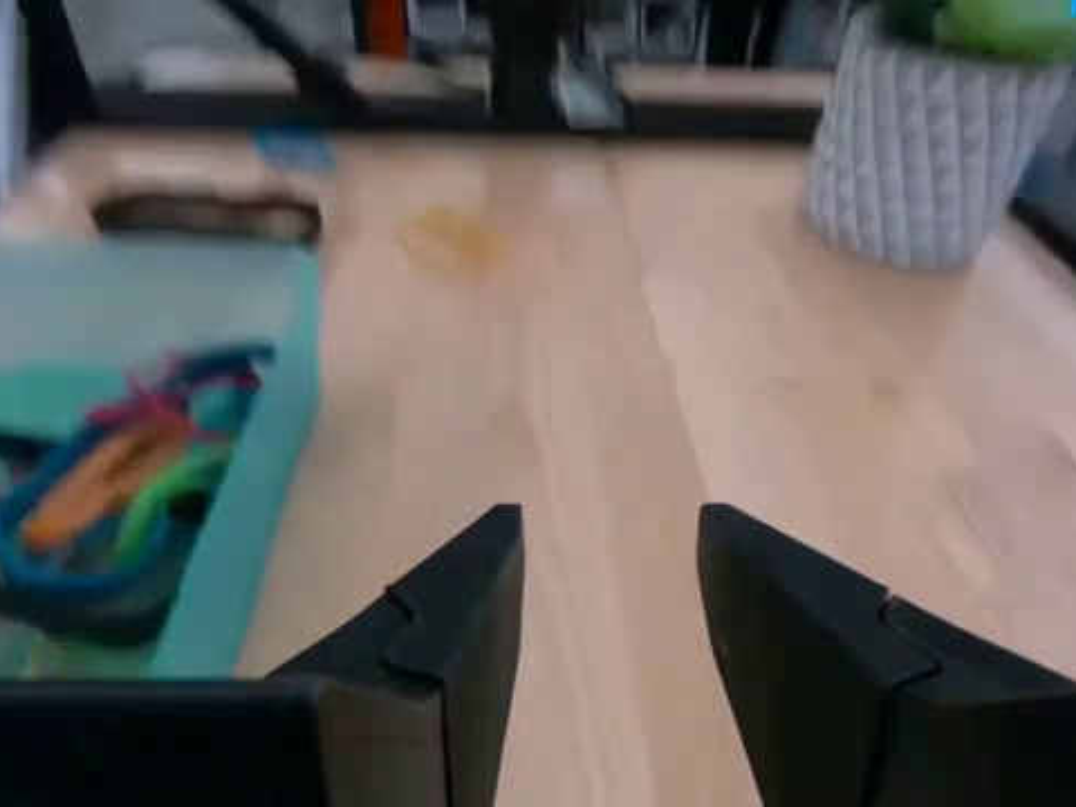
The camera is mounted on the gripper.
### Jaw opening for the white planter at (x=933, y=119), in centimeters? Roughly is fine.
12 centimeters

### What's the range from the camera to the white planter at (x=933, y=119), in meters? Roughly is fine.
0.42 meters

